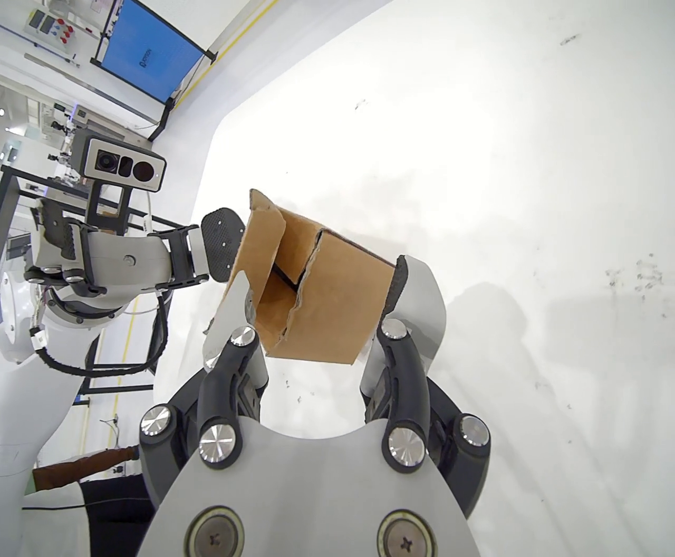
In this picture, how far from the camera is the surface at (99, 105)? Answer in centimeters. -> 292.0 cm
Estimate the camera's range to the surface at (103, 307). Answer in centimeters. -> 19.3 cm
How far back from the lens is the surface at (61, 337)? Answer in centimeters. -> 21.8 cm
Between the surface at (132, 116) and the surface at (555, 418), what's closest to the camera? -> the surface at (555, 418)
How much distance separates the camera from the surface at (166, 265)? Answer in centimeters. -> 19.8 cm
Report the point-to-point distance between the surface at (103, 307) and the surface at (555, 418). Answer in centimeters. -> 30.6 cm
